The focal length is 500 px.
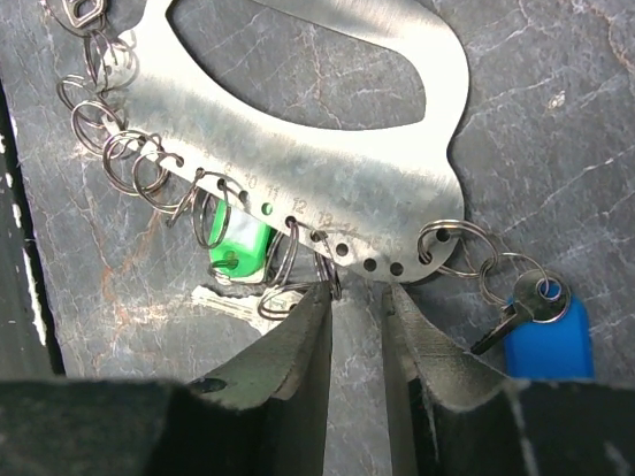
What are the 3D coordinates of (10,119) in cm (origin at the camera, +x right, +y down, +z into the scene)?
(-13.7, -5.4, 23.5)

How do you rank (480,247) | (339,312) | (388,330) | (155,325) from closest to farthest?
(388,330), (480,247), (339,312), (155,325)

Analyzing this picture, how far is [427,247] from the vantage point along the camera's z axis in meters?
0.142

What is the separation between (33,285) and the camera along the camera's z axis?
0.797 ft

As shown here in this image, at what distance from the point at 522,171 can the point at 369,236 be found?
4.8 cm

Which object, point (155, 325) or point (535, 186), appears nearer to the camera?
point (535, 186)

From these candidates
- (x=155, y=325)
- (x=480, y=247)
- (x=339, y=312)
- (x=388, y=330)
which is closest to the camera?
(x=388, y=330)

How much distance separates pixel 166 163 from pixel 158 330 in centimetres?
6.7

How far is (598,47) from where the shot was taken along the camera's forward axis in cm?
11.8

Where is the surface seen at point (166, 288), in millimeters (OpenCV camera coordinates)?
(-59, 20, 201)

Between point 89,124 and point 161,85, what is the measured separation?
0.043 meters

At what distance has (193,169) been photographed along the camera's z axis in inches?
7.24

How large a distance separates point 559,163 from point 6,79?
23.4 cm

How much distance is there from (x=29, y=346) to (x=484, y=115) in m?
0.232

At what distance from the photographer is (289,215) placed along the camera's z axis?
6.52 inches

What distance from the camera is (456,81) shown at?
13.5 centimetres

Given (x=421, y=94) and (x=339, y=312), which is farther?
(x=339, y=312)

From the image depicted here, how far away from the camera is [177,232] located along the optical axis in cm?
19.5

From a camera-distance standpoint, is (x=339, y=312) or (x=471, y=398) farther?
(x=339, y=312)

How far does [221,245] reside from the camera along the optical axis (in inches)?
7.11

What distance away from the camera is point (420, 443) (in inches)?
2.37

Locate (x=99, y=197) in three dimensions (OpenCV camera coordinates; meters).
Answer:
(-0.089, -0.017, 0.213)

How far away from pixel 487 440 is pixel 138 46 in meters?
0.191
